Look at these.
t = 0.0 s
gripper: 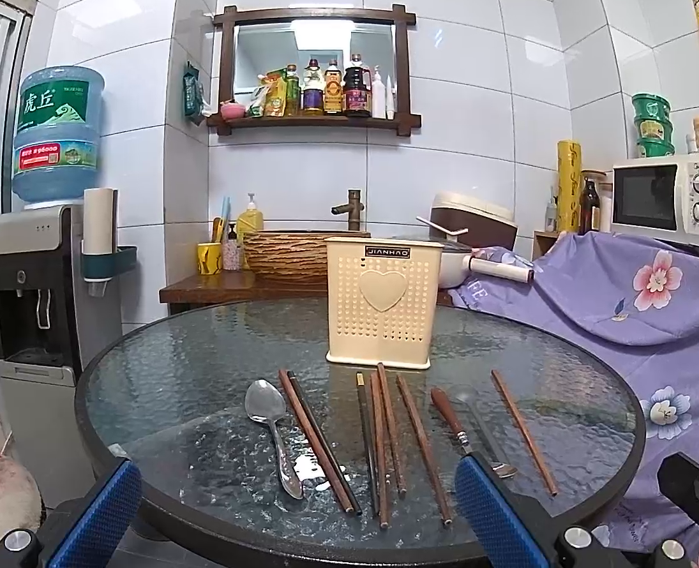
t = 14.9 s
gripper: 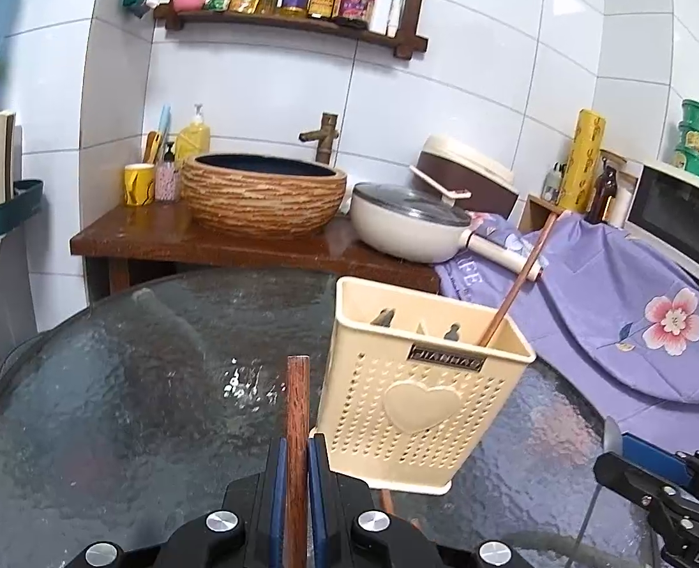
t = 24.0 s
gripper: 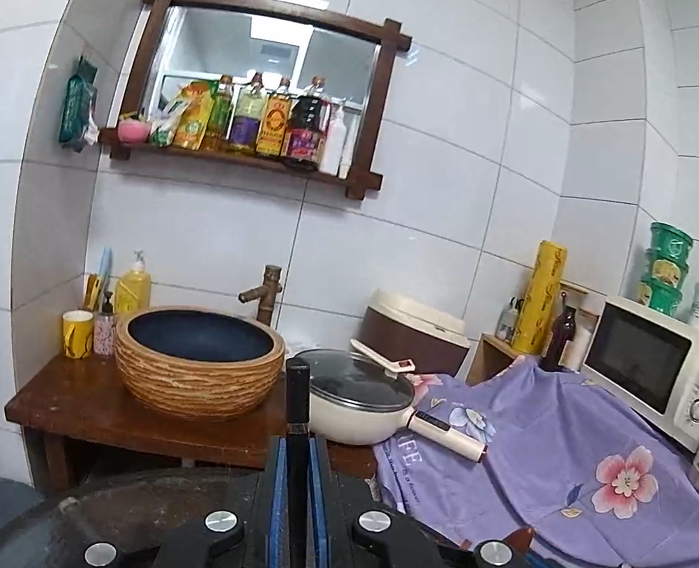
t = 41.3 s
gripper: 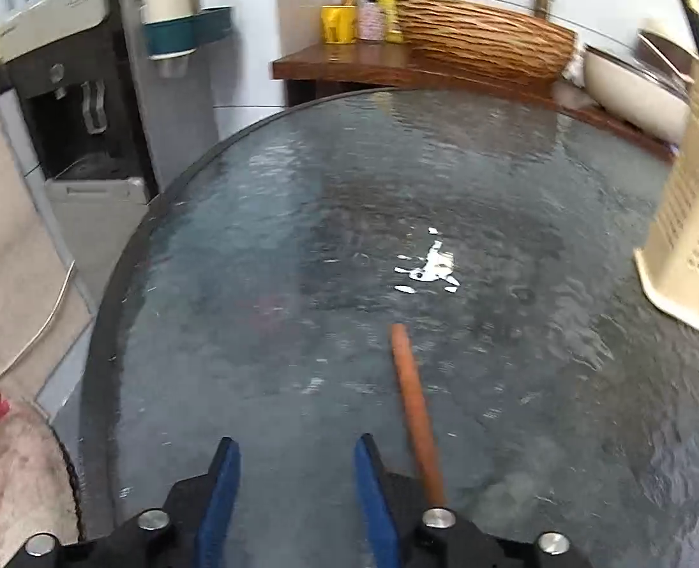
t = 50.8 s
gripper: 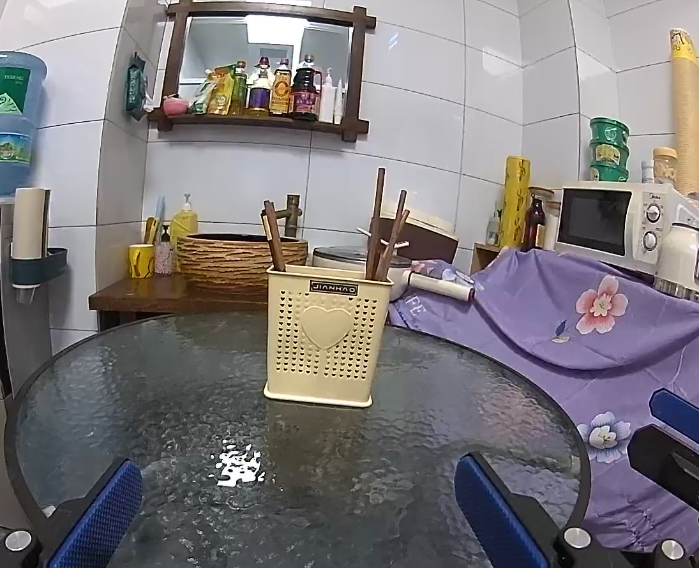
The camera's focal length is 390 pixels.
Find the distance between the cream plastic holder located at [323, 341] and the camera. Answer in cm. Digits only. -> 44.1
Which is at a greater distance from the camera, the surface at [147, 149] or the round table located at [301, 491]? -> surface at [147, 149]
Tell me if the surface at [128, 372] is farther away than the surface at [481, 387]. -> nope
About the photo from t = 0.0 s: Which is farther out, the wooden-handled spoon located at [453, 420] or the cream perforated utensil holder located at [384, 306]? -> cream perforated utensil holder
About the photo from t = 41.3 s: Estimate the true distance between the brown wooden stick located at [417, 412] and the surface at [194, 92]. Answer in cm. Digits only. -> 78.2
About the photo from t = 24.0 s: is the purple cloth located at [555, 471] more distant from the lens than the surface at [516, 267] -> nope
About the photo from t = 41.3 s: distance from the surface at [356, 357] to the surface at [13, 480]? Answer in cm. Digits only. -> 26.5
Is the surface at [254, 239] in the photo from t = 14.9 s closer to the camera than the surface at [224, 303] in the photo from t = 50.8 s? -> yep
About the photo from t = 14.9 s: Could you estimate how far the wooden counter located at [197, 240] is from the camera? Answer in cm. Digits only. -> 74.9
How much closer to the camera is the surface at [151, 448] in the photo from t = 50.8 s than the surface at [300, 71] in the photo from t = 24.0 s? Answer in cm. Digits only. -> 68.3
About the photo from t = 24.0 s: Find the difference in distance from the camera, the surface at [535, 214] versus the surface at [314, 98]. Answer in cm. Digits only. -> 34.8
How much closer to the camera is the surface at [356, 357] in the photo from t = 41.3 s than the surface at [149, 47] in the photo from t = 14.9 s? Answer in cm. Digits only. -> 72.8
